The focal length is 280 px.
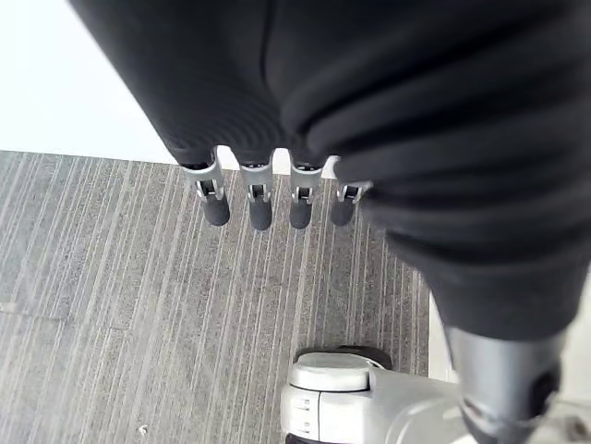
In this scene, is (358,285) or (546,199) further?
(358,285)

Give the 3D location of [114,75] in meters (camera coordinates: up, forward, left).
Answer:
(0.242, 0.438, 0.299)

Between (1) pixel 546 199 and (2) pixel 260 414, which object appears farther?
(2) pixel 260 414

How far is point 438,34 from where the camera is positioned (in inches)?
1.79

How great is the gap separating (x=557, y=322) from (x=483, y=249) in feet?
0.099

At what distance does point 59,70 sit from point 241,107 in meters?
0.565

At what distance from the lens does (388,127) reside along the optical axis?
0.061 meters

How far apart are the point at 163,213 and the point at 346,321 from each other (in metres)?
0.460

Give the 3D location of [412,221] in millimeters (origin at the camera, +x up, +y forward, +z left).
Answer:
(2, 70, -27)

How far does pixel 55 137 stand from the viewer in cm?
59.5

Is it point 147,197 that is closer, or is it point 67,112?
point 67,112

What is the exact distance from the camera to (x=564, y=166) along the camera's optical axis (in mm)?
54

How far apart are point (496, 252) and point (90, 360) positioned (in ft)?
2.425

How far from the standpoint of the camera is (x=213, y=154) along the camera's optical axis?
105mm

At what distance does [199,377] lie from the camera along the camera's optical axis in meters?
0.556

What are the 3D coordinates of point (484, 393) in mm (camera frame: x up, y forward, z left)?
(-56, 95, -61)

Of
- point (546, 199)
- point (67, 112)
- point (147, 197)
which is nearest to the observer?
point (546, 199)

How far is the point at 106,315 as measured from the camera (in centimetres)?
58.1

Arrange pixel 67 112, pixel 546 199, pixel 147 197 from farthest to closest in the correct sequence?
pixel 147 197 → pixel 67 112 → pixel 546 199

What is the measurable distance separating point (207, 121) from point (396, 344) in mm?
581

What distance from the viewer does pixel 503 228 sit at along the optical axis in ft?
0.202

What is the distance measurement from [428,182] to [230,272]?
0.570m

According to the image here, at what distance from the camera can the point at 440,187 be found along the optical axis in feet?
0.206
